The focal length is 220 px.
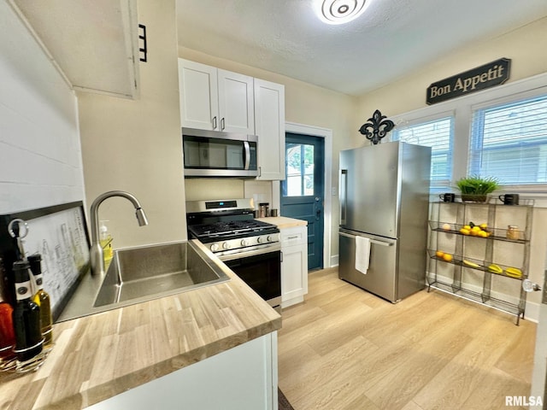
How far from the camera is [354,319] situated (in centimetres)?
212

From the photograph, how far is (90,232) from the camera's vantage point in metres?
1.24

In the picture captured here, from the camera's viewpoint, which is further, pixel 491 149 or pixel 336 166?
pixel 336 166

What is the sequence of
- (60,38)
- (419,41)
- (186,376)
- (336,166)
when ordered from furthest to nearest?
(336,166), (419,41), (60,38), (186,376)

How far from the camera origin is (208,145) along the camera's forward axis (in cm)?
192

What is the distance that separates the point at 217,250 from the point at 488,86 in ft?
9.97

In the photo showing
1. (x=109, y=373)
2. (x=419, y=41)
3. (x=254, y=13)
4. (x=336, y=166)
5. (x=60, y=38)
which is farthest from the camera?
(x=336, y=166)

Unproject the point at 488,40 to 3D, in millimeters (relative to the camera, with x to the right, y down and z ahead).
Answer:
(2106, -1612, 2199)

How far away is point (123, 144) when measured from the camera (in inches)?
53.7

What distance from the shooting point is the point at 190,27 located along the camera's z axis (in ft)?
6.36

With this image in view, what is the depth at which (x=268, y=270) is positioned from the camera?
79.7 inches

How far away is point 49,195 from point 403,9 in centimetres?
254

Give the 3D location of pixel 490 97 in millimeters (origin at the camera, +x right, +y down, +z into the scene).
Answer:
(2155, -1067, 2232)

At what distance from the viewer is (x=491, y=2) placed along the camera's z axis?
1.73m

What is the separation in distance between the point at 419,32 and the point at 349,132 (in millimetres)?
1528

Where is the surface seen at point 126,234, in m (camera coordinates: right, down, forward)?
(-0.91, 0.18, 1.40)

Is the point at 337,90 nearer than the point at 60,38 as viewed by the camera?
No

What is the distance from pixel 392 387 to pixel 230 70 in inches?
122

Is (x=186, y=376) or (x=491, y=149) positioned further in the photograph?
(x=491, y=149)

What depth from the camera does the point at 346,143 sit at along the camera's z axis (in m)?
3.50

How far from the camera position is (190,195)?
88.8 inches

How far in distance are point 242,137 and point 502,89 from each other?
2528mm

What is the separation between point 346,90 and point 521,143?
2048 millimetres
